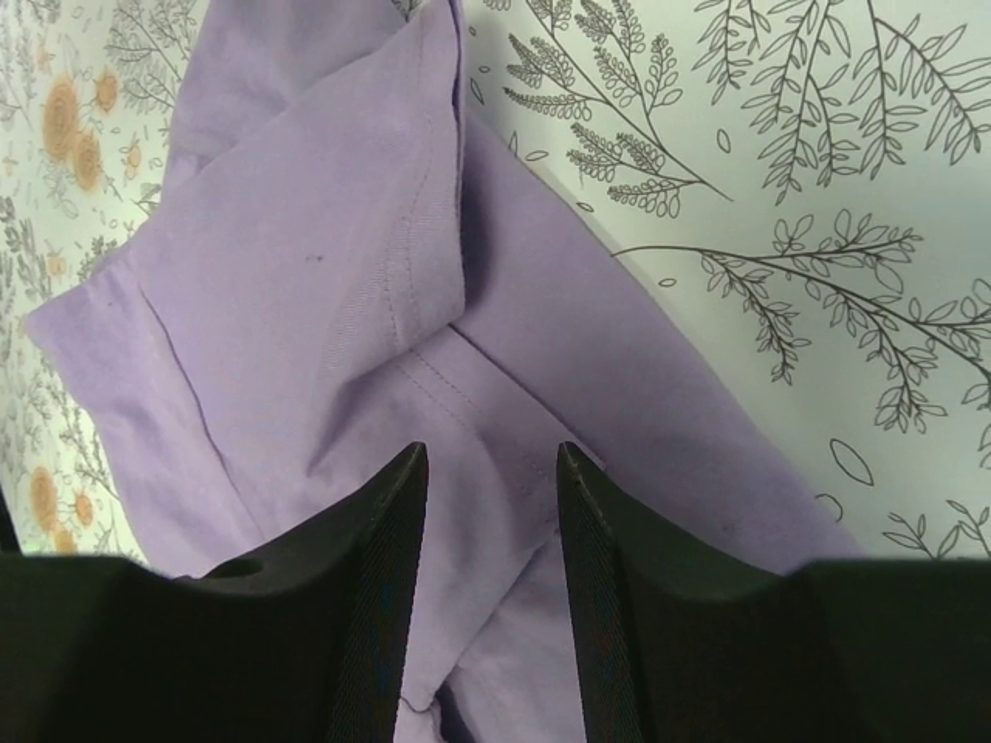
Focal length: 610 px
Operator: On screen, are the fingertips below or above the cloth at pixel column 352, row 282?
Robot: below
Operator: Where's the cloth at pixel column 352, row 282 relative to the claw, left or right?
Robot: left
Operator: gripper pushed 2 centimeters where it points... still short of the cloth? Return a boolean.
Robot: true
